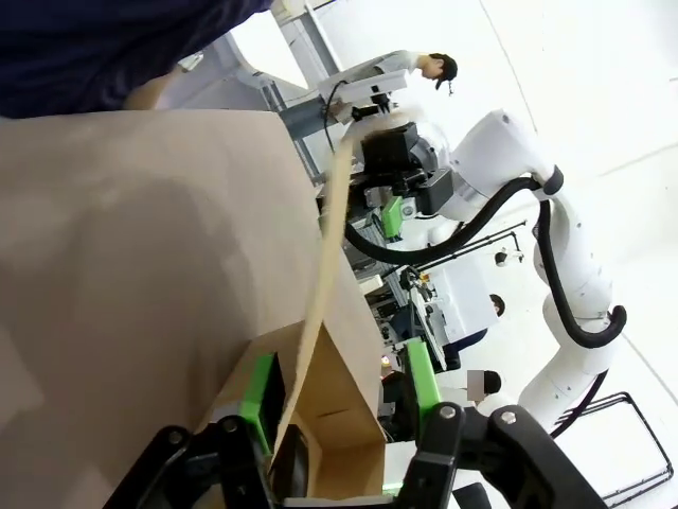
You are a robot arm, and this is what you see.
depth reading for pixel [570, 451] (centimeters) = 222.7
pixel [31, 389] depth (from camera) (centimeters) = 15.4
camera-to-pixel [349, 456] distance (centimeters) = 41.4
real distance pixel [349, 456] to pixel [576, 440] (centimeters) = 279.5
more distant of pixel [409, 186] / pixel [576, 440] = pixel [576, 440]
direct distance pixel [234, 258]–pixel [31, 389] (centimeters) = 28.4
